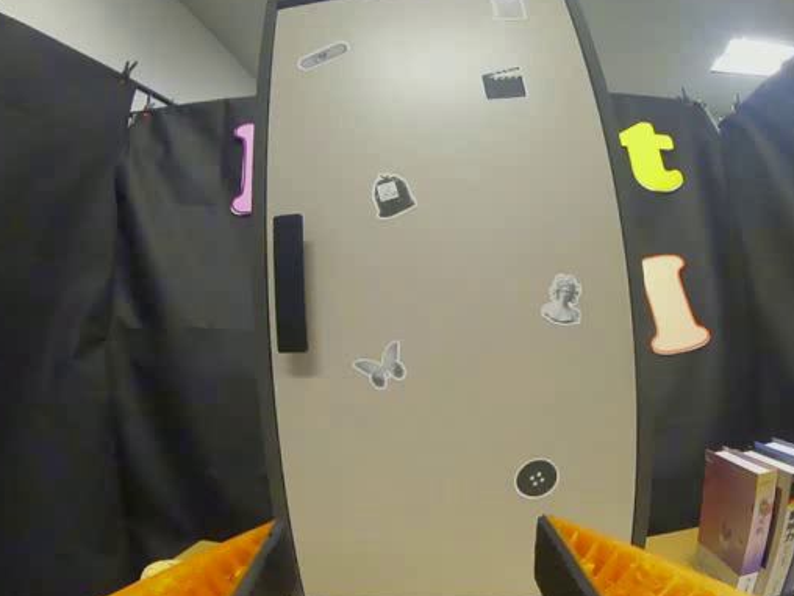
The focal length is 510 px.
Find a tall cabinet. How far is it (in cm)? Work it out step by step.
Location: (444, 305)
Edges: (272, 325), (633, 297)
Apparent size = √((633 - 272)² + (325 - 297)²) = 362 px
Actual size ≈ 34.9 cm
Depth = focal length · actual size / apparent size = 510 · 34.9 / 362 = 49.2 cm
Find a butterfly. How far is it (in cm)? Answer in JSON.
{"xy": [383, 368], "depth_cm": 47.7}
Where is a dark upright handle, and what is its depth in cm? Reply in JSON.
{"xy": [291, 285], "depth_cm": 45.5}
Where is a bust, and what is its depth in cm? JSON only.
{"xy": [563, 301], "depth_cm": 47.8}
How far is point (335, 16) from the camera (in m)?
0.503
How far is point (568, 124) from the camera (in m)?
0.486
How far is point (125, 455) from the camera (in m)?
1.012
